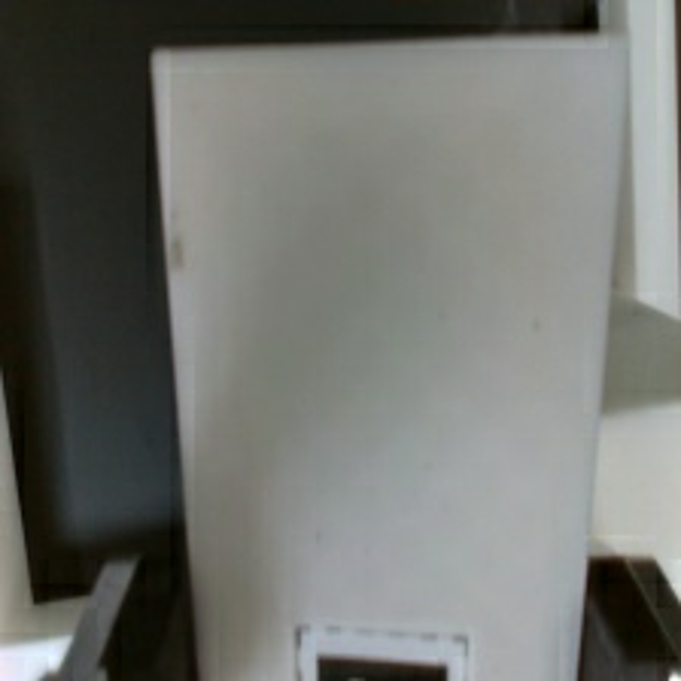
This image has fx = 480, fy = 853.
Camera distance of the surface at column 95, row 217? The surface at column 95, row 217 sits about 27.3 cm away.
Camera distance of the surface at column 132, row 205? The surface at column 132, row 205 sits about 27.1 cm away.
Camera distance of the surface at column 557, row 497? The surface at column 557, row 497 sits about 6.8 cm away.
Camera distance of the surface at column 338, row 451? The surface at column 338, row 451 sits about 6.8 cm away.
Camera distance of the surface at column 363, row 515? The surface at column 363, row 515 sits about 6.9 cm away.
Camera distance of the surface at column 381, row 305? The surface at column 381, row 305 sits about 6.5 cm away.
